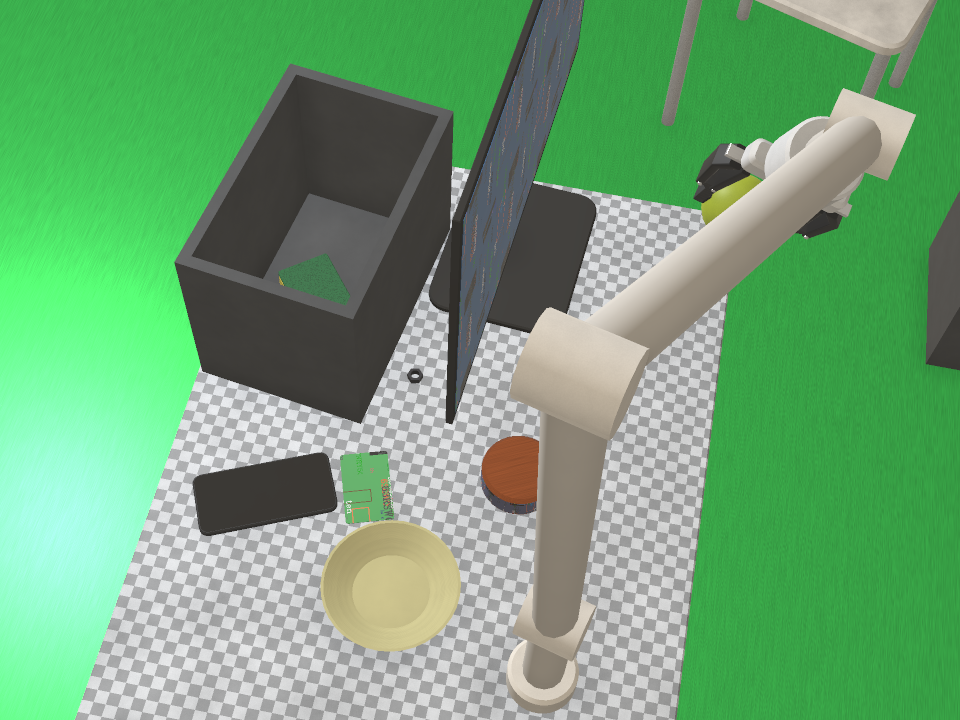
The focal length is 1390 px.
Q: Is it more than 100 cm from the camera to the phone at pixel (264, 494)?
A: Yep.
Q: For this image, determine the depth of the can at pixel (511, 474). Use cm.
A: 154 cm.
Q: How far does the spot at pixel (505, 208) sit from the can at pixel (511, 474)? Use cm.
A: 29 cm.
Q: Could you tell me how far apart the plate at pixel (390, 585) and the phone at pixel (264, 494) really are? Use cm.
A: 18 cm.
